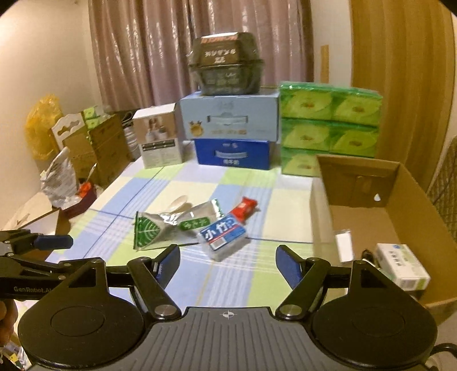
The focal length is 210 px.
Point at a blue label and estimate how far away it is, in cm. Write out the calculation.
Location: (224, 231)
Edge pixels: (216, 221), (229, 243)
Span in pixels = sqrt((229 - 216)^2 + (243 - 221)^2) = 26 px
True span: about 4.8 cm
Depth = focal length * true span / span in pixels = 210 * 4.8 / 26 = 38.8 cm
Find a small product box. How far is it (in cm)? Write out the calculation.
Location: (222, 152)
Edge pixels: (231, 166), (232, 139)
Span in pixels = sqrt((232 - 231)^2 + (166 - 139)^2) = 27 px
True span: about 8.1 cm
Depth = focal length * true span / span in pixels = 210 * 8.1 / 27 = 63.0 cm
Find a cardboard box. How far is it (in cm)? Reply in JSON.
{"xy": [224, 116], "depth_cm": 55.0}
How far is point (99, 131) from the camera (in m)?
1.10
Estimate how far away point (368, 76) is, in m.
0.51
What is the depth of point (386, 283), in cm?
6.1
